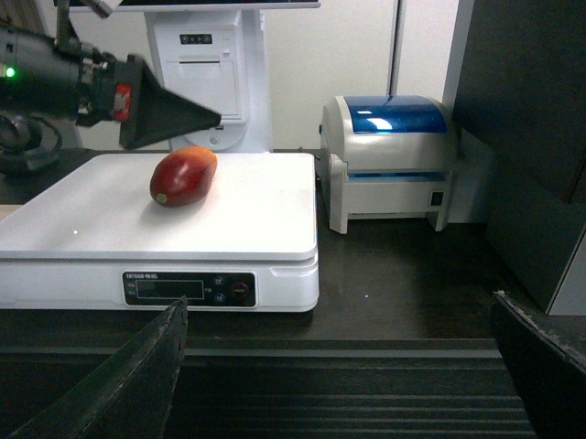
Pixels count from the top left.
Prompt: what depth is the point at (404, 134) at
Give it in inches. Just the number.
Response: 19.0

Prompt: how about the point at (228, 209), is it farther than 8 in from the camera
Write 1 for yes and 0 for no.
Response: 1

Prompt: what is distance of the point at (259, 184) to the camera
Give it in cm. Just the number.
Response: 49.0

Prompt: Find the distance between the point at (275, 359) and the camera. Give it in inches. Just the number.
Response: 15.2

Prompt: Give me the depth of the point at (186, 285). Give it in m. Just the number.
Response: 0.361

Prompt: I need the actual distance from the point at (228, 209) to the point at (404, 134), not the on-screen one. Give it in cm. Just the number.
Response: 24.7

